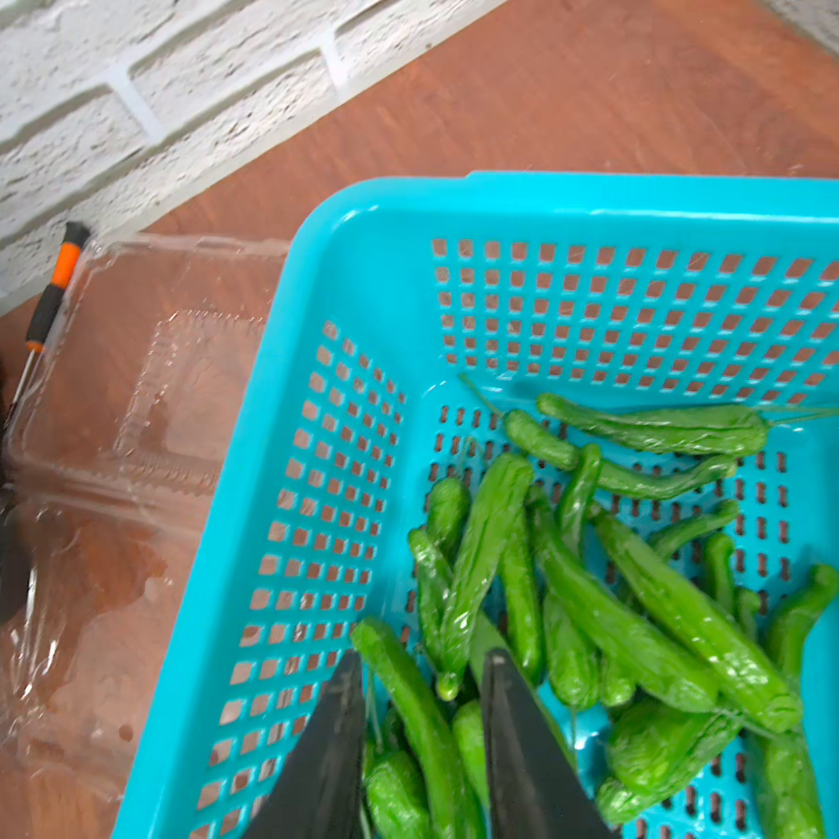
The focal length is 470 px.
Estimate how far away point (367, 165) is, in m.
0.330
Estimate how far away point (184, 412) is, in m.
0.286
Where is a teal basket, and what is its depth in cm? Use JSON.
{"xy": [616, 292], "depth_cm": 17.9}
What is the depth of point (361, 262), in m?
0.190
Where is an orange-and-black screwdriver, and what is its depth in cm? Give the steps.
Position in the image: (75, 231)
Opposite edges: (6, 424), (80, 223)
Span in pixels = sqrt((80 - 6)**2 + (424 - 223)**2) = 214 px
Real span ~ 14.4 cm
Depth = focal length * real span / span in pixels = 470 * 14.4 / 214 = 31.6 cm
